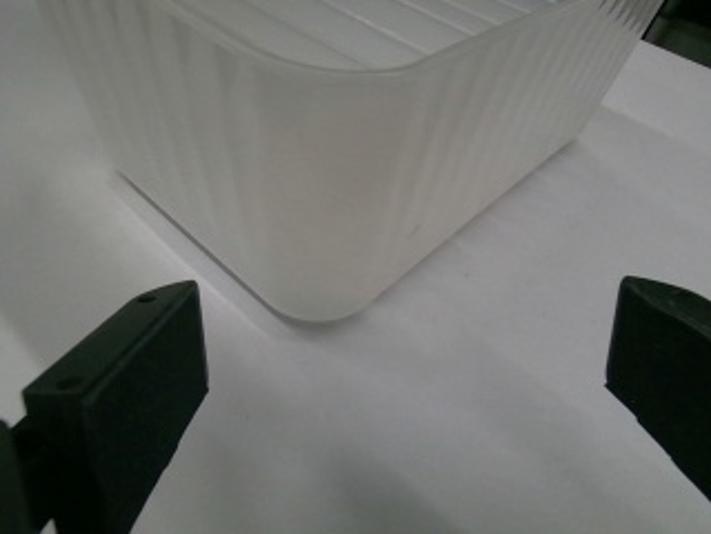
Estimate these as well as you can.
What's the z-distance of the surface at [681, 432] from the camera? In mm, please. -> 79 mm
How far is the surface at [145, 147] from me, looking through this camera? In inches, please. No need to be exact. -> 6 in
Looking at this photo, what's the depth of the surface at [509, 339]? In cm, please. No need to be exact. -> 17 cm
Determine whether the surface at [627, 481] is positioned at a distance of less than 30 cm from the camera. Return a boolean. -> True
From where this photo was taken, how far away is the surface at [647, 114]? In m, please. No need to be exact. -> 0.31 m
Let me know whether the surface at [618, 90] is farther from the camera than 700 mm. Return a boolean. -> False
